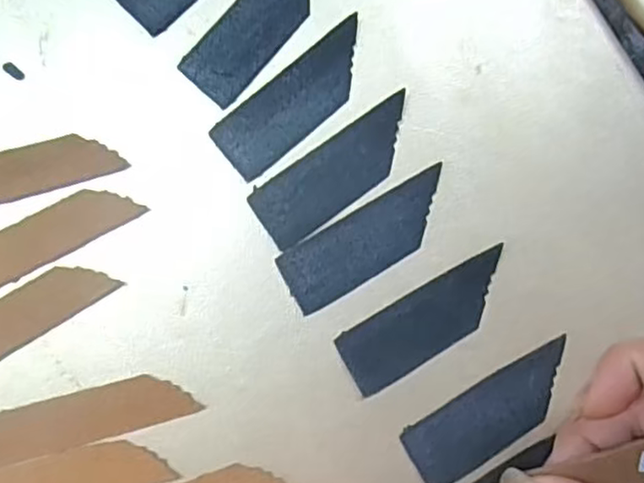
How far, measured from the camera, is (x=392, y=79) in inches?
9.60

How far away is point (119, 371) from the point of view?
0.229 meters

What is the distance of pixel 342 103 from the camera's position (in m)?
0.242

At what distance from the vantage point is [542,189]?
0.239 m

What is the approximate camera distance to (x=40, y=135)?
0.232 m

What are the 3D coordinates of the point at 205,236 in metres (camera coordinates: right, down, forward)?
(-0.040, -0.002, 0.234)

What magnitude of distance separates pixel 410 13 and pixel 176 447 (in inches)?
6.81

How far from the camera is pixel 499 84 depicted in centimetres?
24.4

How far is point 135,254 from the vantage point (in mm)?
232

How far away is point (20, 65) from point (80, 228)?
0.061 m

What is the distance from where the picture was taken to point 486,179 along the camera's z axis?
239mm

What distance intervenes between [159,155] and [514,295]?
0.132m

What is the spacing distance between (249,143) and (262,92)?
19mm

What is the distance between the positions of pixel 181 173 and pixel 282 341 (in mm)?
68

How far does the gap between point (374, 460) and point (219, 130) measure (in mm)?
125

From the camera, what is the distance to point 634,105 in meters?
0.246

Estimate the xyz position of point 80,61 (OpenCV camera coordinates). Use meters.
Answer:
(-0.084, -0.063, 0.238)

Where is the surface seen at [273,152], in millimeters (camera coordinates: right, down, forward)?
(-17, -31, 236)
